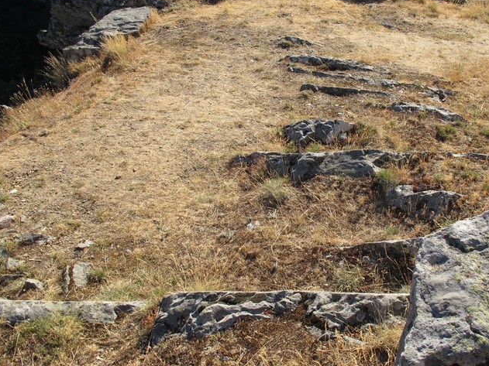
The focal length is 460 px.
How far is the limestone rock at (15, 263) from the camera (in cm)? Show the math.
Opposite edges: (5, 262), (24, 262)
Real span ≈ 23.7 cm
Apparent span = 24 − 5 = 19 px
Depth = focal length × real span ÷ apparent span = 460 × 23.7 ÷ 19 = 573.8 cm
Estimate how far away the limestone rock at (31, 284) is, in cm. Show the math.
Opposite edges: (22, 285), (43, 284)
Real span ≈ 24.4 cm
Apparent span = √((43 − 22)² + (285 − 284)²) = 21 px
Depth = focal length × real span ÷ apparent span = 460 × 24.4 ÷ 21 = 534.5 cm
